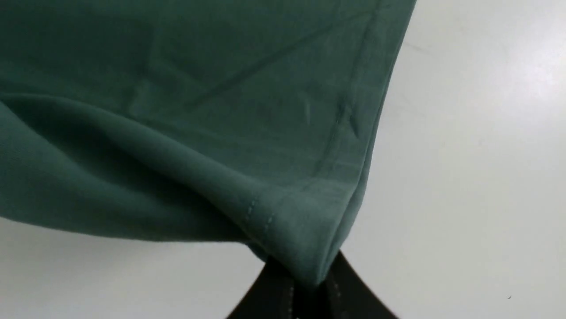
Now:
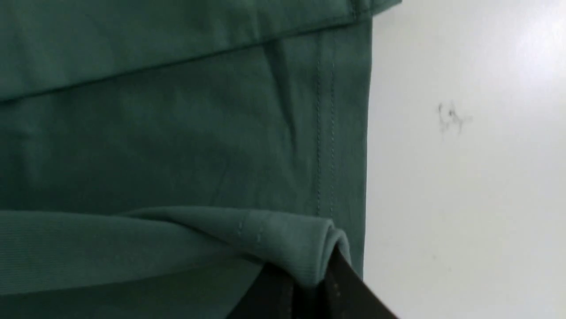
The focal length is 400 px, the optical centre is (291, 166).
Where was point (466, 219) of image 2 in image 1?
out of view
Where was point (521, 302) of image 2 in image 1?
[539, 33]
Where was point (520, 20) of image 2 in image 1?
out of view
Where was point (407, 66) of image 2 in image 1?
out of view
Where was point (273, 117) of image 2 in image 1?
out of view
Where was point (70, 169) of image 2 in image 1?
out of view
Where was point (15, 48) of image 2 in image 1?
out of view
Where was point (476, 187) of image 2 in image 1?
out of view
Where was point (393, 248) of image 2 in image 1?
out of view
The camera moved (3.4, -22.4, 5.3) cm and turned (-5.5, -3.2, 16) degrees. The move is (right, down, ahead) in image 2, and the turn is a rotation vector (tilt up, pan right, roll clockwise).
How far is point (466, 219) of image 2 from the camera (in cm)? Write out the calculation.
Match in image 1: out of view, so can't triangulate
Depth by eye ≈ 19.0 cm
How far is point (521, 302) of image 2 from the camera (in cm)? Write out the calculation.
Match in image 1: (539, 33)
Lens distortion: small
With the camera's turn undone = (539, 33) rotated by (5.5, 3.2, -16) degrees = (527, -89)
Shift in y = -89 − 302 = -391 px
Pixels from centre = -89 − 166 = -255 px
Depth = (focal length × move down − pixels from centre × move ahead) ÷ shift = (400 × (-22.4) − (-255) × 5.3) ÷ (-391) = (-8960 − (-1351.5)) ÷ (-391) = -7608.5 ÷ (-391) = 19.5 cm
